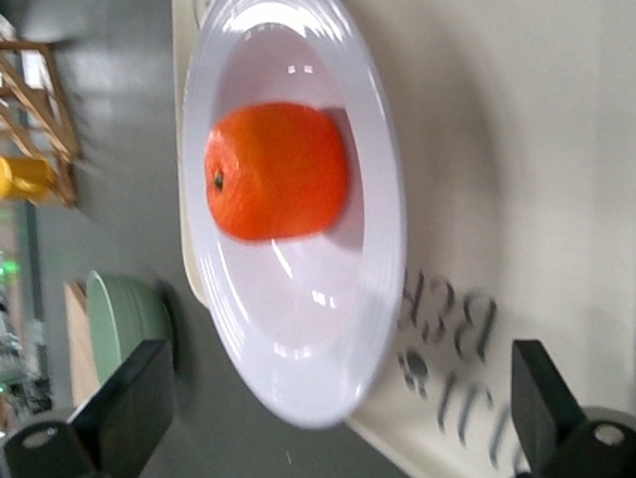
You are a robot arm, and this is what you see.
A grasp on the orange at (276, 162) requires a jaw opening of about 6.5 cm.
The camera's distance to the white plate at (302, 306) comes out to 32.0 cm.
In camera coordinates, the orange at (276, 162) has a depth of 25.0 cm.
